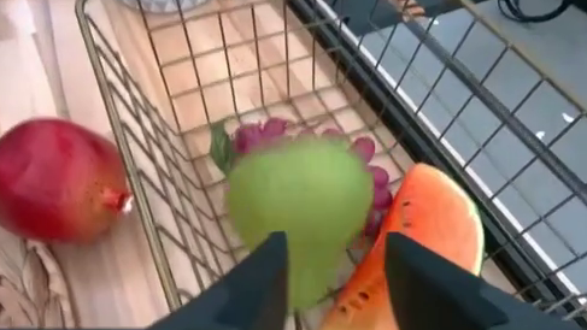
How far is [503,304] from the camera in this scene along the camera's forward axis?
0.209ft

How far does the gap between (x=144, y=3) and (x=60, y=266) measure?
27.2cm

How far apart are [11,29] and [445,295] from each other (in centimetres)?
47.3

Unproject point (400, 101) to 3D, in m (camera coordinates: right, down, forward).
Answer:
(0.093, -0.055, 0.338)

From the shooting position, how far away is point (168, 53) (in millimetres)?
386

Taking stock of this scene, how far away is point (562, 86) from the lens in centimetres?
20.4

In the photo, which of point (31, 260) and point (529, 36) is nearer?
point (31, 260)

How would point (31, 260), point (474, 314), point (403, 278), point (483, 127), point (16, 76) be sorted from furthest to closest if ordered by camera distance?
1. point (483, 127)
2. point (16, 76)
3. point (31, 260)
4. point (403, 278)
5. point (474, 314)

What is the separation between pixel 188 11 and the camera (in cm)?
42.1

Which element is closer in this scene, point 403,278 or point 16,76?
point 403,278

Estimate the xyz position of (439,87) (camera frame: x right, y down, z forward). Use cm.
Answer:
(55.1, -29.2, 146.3)

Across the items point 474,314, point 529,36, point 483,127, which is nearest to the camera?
point 474,314

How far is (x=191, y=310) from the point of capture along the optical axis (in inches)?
2.44

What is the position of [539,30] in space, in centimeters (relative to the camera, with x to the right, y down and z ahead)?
(108.0, -58.9, 168.8)

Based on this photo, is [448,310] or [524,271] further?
[524,271]

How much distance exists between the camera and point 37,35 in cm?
39.2

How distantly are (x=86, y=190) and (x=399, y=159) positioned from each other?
0.23 meters

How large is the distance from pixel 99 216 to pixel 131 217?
4.7cm

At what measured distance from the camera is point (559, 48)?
5.344ft

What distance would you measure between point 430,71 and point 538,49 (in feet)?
1.72

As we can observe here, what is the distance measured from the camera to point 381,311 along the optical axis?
0.727 feet

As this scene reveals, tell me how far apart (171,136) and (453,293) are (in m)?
0.29

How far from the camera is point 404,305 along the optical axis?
0.09 m
